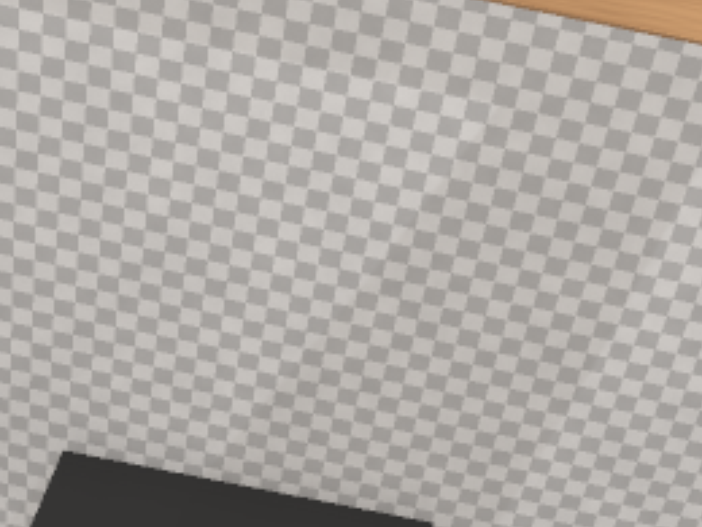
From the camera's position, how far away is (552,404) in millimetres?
1624

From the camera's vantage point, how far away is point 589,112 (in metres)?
1.400

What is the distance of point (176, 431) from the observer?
67.87 inches

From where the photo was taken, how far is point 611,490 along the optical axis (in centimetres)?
169.0

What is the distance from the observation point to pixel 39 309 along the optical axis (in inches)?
64.62

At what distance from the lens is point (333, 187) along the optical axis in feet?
4.896
